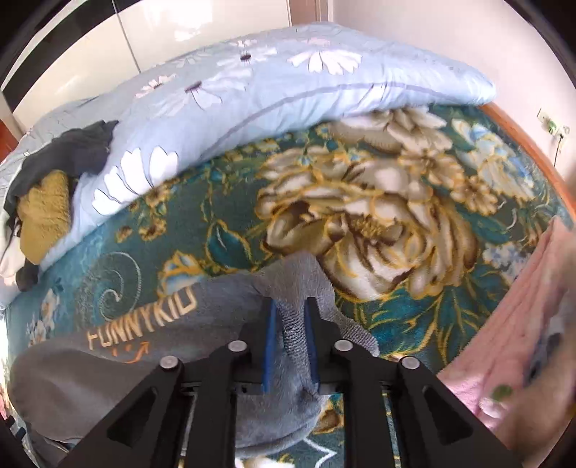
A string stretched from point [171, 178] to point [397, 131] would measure 12.6 inches.
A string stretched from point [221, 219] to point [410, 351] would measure 8.3 inches.
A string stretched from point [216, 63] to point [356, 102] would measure 17.1 inches.
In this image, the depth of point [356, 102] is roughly 9.7 inches.
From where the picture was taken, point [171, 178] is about 10.1 inches away.
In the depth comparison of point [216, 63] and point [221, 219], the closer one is point [221, 219].
